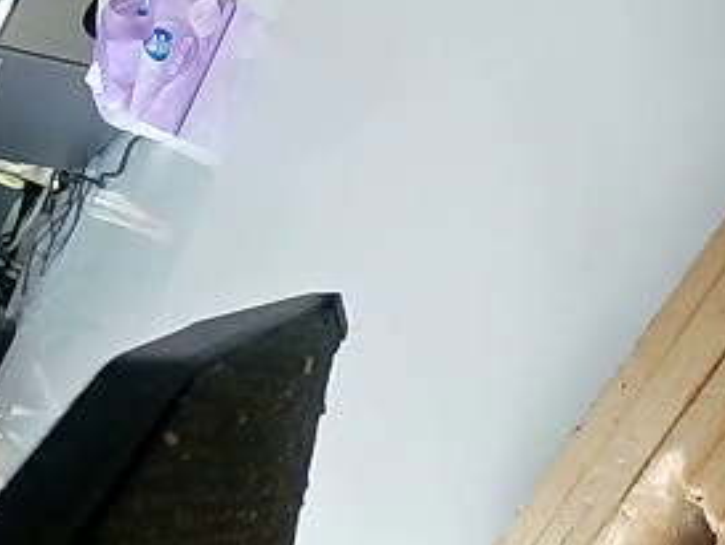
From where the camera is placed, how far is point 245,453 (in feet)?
0.267

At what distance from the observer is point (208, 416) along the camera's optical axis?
2.95 inches

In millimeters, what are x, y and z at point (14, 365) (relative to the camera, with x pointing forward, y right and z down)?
(908, -331, 91)

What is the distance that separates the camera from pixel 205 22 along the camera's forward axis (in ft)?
2.111

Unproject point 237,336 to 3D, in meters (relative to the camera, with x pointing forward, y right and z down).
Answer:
(0.085, -0.012, 0.006)

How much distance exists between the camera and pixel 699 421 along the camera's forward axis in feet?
0.343

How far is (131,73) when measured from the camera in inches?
25.25

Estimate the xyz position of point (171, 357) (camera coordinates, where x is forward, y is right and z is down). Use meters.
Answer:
(0.078, -0.016, 0.007)

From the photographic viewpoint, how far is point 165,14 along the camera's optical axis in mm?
639

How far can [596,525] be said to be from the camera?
115 mm

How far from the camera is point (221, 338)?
0.083 metres

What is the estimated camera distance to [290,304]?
0.326ft
